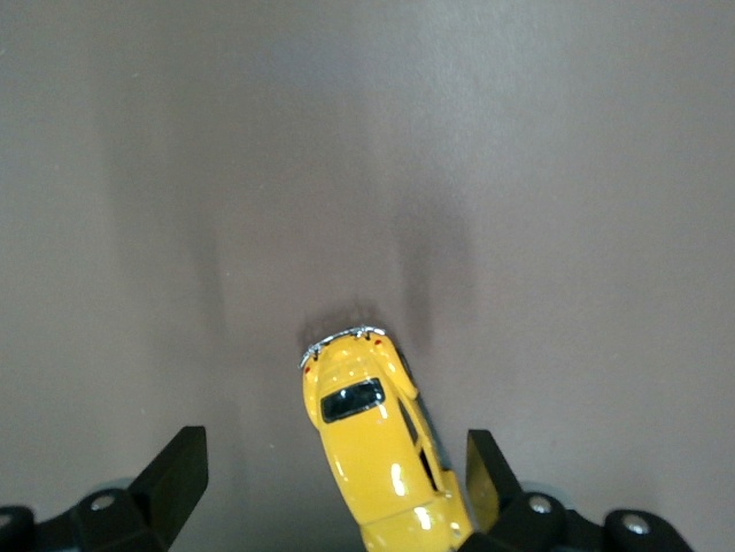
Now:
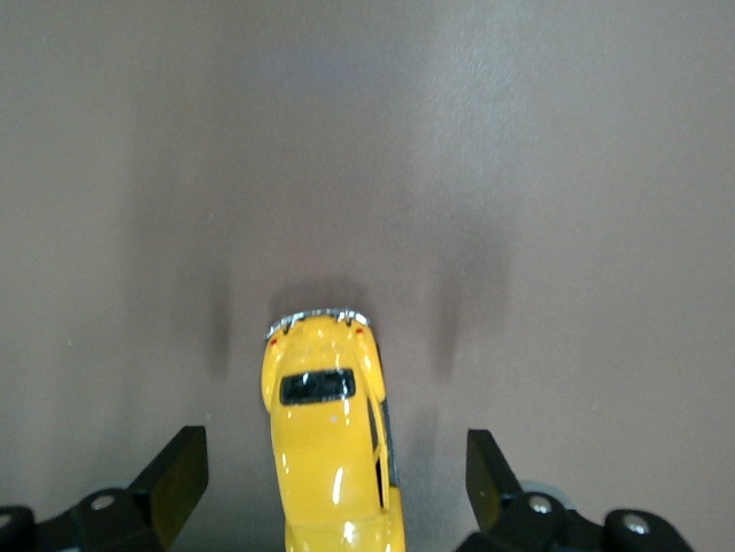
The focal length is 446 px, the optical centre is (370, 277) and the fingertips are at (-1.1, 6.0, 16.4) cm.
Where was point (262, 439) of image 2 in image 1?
[321, 456]
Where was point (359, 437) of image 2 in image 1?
[397, 436]
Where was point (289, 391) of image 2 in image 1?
[331, 409]
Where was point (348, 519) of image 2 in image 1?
[408, 508]
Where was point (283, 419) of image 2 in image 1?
[330, 434]
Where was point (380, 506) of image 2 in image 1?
[434, 491]
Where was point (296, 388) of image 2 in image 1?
[337, 404]
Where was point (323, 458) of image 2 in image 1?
[372, 461]
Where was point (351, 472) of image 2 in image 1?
[399, 466]
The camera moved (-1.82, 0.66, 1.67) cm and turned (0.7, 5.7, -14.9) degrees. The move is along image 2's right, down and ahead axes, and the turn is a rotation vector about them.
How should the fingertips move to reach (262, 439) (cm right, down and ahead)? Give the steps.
Match in image 1: (321, 456)
Lens distortion: small
Corrected for the turn = (321, 456) rotated by (-0.7, -5.7, 14.9) degrees = (229, 441)
Disparity in x = 229 - 262 = -33 px
Pixels from centre = 229 - 370 = -141 px
Depth = (focal length * move right - pixels from centre * move ahead) / disparity = (446 * (-1.82) - (-141) * 1.67) / (-33) = (-811.72 - (-235.47)) / (-33) = -576.25 / (-33) = 17.5 cm
Right of the camera = (x - centre x) * depth / focal length = (262 - 370) * 17.5 / 446 = -4.2 cm
Down from the camera = (y - centre y) * depth / focal length = (439 - 277) * 17.5 / 446 = 6.4 cm
From the fingertips = (right, down, depth) - fingertips = (-4.2, 6.4, 17.5) - (-1.1, 6.0, 16.4) = (-3.1, 0.4, 1.1) cm
Between the fingers? maybe
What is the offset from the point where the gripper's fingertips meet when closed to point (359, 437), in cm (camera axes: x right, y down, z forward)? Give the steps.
Match in image 1: (397, 436)
Lens distortion: small
Corrected for the turn = (397, 436) rotated by (-0.7, -5.7, 14.9) degrees = (310, 439)
Disparity in x = 310 - 359 = -49 px
Pixels from centre = 310 - 370 = -60 px
Depth = (focal length * move right - pixels from centre * move ahead) / disparity = (446 * (-1.82) - (-60) * 1.67) / (-49) = (-811.72 - (-100.2)) / (-49) = -711.52 / (-49) = 14.5 cm
Right of the camera = (x - centre x) * depth / focal length = (359 - 370) * 14.5 / 446 = -0.4 cm
Down from the camera = (y - centre y) * depth / focal length = (437 - 277) * 14.5 / 446 = 5.2 cm
From the fingertips = (right, down, depth) - fingertips = (-0.4, 5.2, 14.5) - (-1.1, 6.0, 16.4) = (0.7, -0.8, -1.9) cm
Between the fingers? yes
